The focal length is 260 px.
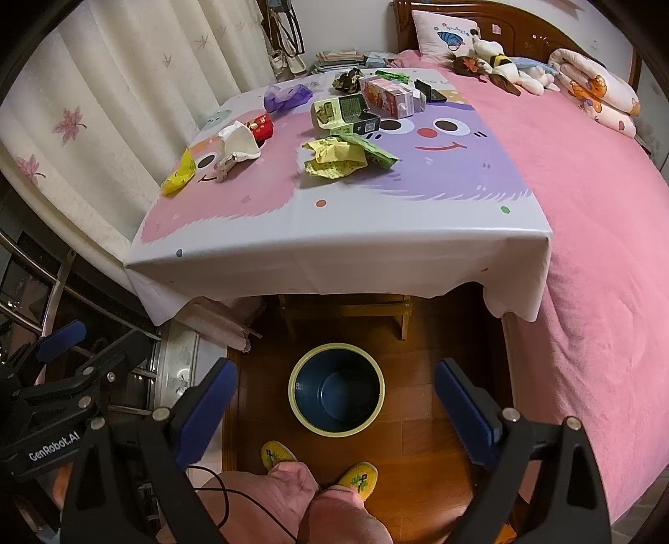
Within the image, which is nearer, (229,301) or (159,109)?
(159,109)

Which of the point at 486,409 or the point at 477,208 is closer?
the point at 486,409

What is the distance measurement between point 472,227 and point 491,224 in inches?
1.09

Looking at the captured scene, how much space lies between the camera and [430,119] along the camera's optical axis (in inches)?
14.12

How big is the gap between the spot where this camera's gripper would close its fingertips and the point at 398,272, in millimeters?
219

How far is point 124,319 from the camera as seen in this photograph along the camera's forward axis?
1.662 ft

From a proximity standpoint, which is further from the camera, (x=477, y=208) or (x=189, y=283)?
(x=189, y=283)

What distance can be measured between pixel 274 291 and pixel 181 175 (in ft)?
0.97

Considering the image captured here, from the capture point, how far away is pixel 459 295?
34.50 inches

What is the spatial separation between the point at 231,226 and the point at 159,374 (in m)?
0.59

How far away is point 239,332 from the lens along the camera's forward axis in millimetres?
806

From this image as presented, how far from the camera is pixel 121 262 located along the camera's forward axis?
1.169ft

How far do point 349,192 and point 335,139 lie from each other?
7.9cm

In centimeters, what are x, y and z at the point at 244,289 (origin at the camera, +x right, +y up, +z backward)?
(-14.7, -0.2, -39.9)

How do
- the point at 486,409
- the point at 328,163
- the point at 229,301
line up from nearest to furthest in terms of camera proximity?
the point at 486,409 < the point at 328,163 < the point at 229,301

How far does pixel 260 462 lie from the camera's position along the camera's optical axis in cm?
73.7

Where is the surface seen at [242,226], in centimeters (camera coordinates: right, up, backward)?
(-12.0, 8.0, -31.1)

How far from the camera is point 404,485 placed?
636 mm

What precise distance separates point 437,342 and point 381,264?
0.63 metres

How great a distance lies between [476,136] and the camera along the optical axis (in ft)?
1.06

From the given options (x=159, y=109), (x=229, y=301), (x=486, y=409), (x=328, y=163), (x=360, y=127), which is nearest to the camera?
(x=486, y=409)

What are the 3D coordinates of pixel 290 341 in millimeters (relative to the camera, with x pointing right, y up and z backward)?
(-163, -196, -915)

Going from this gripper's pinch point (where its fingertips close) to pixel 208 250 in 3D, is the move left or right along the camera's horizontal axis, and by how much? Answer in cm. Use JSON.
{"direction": "left", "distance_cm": 16.8}

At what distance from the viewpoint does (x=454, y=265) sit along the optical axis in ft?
0.98

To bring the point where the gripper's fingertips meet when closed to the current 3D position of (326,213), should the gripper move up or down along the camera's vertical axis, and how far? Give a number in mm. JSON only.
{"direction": "up", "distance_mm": 124}

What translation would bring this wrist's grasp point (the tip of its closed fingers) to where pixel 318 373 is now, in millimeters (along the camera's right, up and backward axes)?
(-52, -227, -629)

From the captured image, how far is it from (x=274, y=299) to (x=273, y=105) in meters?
0.72
